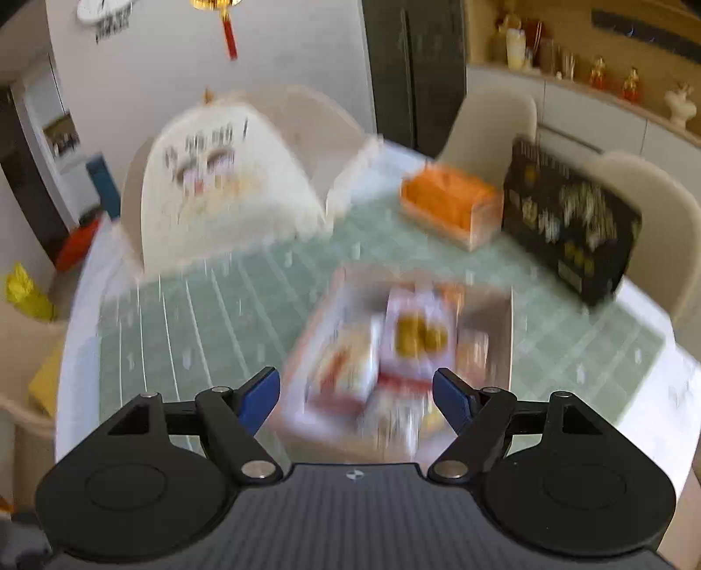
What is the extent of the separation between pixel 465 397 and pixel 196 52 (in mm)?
1969

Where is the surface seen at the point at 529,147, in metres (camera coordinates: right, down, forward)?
(0.248, -0.212, 0.382)

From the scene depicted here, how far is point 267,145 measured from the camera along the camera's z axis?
52.3 cm

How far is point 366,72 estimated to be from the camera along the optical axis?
1.731 m

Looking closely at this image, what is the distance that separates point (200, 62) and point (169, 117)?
0.356 m

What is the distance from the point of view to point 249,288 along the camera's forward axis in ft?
1.525

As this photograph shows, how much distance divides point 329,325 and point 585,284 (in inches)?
13.11

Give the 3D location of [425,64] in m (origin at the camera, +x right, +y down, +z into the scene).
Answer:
(0.365, -1.199, 1.351)

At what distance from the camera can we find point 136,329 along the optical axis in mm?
434

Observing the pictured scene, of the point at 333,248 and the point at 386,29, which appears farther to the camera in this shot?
the point at 386,29

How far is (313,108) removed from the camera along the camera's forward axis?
2.279ft

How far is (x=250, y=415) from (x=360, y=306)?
29.5cm

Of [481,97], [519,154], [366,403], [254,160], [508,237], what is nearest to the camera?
[366,403]

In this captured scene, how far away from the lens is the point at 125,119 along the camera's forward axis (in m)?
1.264

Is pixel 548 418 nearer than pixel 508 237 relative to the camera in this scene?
Yes

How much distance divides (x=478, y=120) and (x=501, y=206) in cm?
88.8

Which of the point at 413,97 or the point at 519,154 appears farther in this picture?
the point at 413,97

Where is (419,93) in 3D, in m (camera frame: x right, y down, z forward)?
(0.349, -1.102, 1.510)

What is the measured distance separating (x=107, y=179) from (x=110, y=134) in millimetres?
1019

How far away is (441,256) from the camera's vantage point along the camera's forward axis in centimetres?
46.2

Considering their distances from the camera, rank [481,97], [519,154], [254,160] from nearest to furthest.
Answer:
[519,154] → [254,160] → [481,97]

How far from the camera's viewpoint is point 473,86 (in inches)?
45.14

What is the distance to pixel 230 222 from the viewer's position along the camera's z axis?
530 mm
